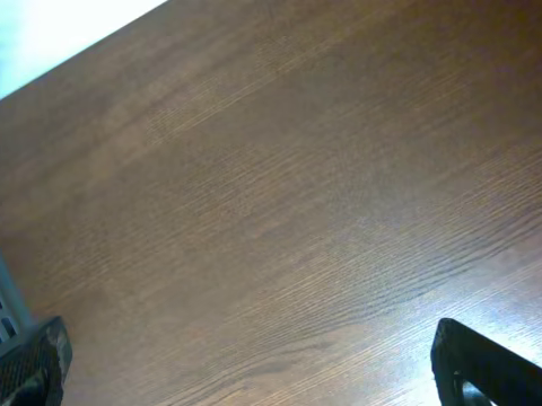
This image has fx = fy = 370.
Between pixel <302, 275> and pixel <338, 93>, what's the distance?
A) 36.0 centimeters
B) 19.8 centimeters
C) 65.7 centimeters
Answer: B)
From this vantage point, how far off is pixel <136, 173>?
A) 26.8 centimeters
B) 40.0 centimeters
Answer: B)
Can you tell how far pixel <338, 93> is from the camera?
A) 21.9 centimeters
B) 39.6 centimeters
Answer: B)
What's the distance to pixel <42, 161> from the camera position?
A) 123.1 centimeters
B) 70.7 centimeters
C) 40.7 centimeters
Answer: C)
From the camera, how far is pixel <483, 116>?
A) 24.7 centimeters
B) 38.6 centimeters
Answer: B)
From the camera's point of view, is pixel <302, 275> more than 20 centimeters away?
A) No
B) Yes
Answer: B)
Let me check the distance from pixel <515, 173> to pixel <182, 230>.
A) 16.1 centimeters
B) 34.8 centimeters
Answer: B)
